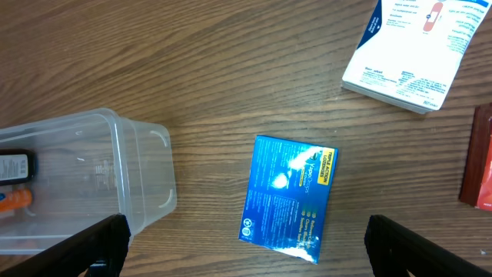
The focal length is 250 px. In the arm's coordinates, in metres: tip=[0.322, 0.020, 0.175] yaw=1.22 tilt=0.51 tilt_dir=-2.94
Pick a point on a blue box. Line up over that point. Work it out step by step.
Blue box: pixel (293, 165)
Going straight down, the gripper lands at: (289, 173)
Gap right in the image: about 0.004 m
Gap up in the image: about 0.008 m
Image right, in the arm's axes = (cos(yaw), sin(yaw)) = (cos(1.22), sin(1.22)) = (0.344, 0.939)
Image up, in the arm's axes = (-sin(yaw), cos(yaw)) = (-0.939, 0.344)
Move = gap right * image right + gap up * image up = 0.004 * (0.344, 0.939) + 0.008 * (-0.939, 0.344) = (-0.006, 0.007) m
Target = tip + move = (0.322, 0.020) + (-0.006, 0.007) = (0.316, 0.027) m
Length of the move = sqrt((-0.006)^2 + 0.007^2) = 0.009 m
Lined up to begin with (within 0.02 m)? 0.009 < 0.02, so yes
